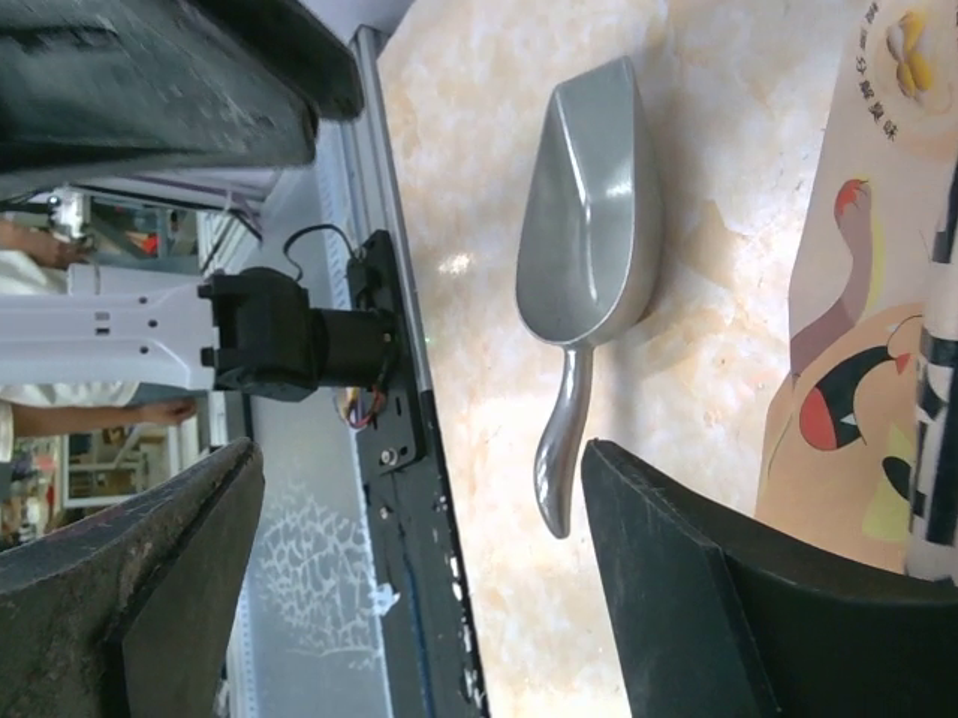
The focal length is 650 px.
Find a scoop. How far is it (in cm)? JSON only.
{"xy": [590, 246], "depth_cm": 35.5}
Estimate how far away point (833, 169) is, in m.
0.16
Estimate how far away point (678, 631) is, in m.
0.09
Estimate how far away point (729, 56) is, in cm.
29.1
